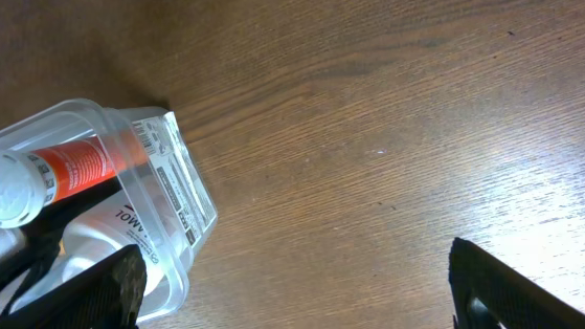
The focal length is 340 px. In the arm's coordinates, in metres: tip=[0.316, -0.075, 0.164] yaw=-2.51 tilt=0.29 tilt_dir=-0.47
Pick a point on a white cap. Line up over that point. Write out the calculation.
White cap: at (6, 191)
Going straight down, the gripper lands at: (315, 146)
Error right in the picture ≈ -0.124 m
Error up in the picture ≈ 0.004 m
Picture right, in the arm's axes = (cos(yaw), sin(yaw)) = (cos(-2.51), sin(-2.51)) = (-0.807, -0.590)
Picture up, in the arm's axes = (-sin(yaw), cos(yaw)) = (0.590, -0.807)
Move = error right × picture right + error up × picture up = -0.124 × (-0.807, -0.590) + 0.004 × (0.590, -0.807) = (0.102, 0.070) m
Goal = tip + move = (0.316, -0.075) + (0.102, 0.070) = (0.418, -0.005) m
Length of the move = √(0.102² + 0.070²) = 0.124 m
Lined up before the move (within 0.02 m)? 0.124 ≥ 0.02, so no
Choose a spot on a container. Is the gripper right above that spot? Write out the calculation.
Container: at (75, 119)
Going straight down, the gripper lands at: (315, 146)
Error right in the picture ≈ -0.123 m
Error up in the picture ≈ 0.029 m
Picture right, in the arm's axes = (cos(yaw), sin(yaw)) = (cos(-2.51), sin(-2.51)) = (-0.807, -0.590)
Picture up, in the arm's axes = (-sin(yaw), cos(yaw)) = (0.590, -0.807)
Move = error right × picture right + error up × picture up = -0.123 × (-0.807, -0.590) + 0.029 × (0.590, -0.807) = (0.116, 0.049) m
Goal = tip + move = (0.316, -0.075) + (0.116, 0.049) = (0.432, -0.026) m
Length of the move = √(0.116² + 0.049²) = 0.126 m
Lined up (within 0.02 m)? 0.126 ≥ 0.02, so no
